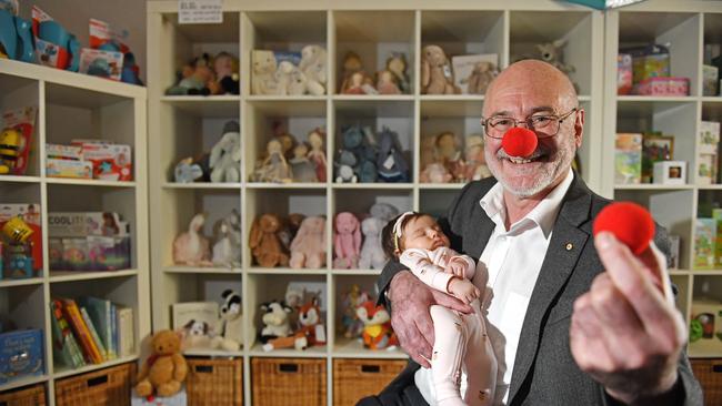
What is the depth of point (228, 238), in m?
1.983
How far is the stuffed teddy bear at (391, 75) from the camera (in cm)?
199.4
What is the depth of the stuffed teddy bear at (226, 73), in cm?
198.8
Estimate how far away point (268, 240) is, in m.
1.890
